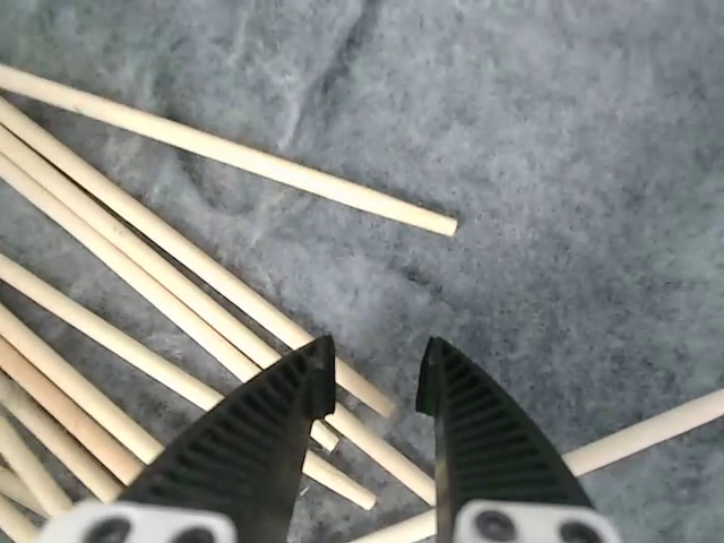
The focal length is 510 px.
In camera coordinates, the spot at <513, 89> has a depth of 0.134m.
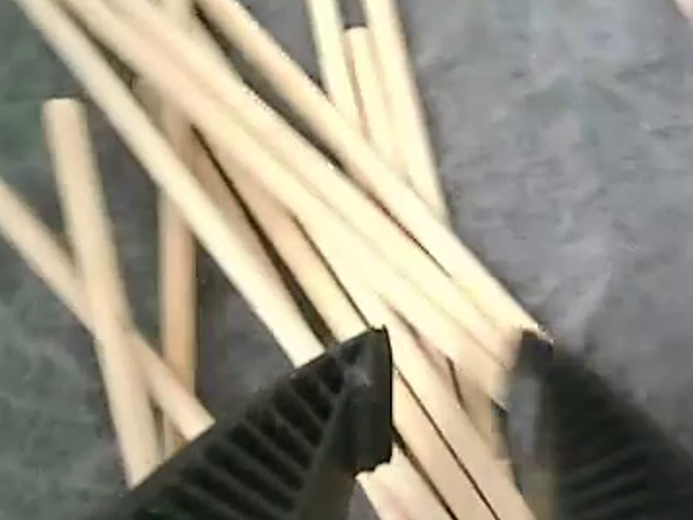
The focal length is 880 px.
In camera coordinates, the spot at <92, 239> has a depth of 0.163m.
